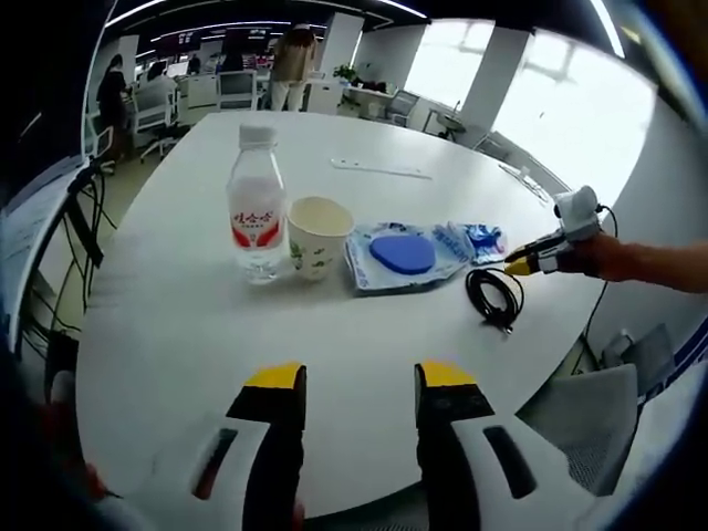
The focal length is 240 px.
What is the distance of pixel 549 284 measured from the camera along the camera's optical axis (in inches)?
16.94

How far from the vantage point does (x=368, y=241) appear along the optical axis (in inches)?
13.29

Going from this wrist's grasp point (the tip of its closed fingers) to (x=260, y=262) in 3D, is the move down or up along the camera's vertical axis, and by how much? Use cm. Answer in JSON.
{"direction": "up", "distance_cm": 5.2}

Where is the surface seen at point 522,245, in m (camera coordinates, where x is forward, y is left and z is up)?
(0.518, -0.435, 0.051)

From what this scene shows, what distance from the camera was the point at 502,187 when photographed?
853 mm

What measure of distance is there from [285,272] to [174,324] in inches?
5.97

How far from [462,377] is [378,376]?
14.3 centimetres

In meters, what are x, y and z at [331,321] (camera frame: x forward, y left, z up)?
(0.248, 0.032, -0.062)

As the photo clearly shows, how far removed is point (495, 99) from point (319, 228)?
10.359 ft

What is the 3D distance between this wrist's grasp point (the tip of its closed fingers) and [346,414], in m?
0.107

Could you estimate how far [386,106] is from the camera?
2.747 metres

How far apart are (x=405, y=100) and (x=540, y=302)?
3199 millimetres

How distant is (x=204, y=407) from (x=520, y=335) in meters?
0.427

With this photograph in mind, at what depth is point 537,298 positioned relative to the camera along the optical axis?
0.379 m

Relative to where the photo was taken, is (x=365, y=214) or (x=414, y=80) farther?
(x=414, y=80)

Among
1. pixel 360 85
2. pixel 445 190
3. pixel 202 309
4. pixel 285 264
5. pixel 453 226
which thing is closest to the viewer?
pixel 202 309

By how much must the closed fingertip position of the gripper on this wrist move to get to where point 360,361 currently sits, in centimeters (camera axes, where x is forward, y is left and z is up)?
(10.0, -0.2, -4.8)

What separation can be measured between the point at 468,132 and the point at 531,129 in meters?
1.188

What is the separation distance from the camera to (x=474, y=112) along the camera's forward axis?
2346mm

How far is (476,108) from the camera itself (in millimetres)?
2298

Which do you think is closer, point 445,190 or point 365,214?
point 365,214

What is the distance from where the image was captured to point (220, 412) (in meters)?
0.150

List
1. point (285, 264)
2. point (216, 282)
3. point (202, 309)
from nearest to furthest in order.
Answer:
point (202, 309)
point (216, 282)
point (285, 264)

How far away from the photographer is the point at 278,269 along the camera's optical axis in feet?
0.866

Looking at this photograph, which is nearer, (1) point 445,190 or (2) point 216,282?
(2) point 216,282

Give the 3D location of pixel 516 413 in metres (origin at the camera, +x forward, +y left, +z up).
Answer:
(0.207, -0.202, -0.193)

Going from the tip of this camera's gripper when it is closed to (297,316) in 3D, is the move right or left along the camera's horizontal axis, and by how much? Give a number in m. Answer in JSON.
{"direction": "left", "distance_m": 0.066}
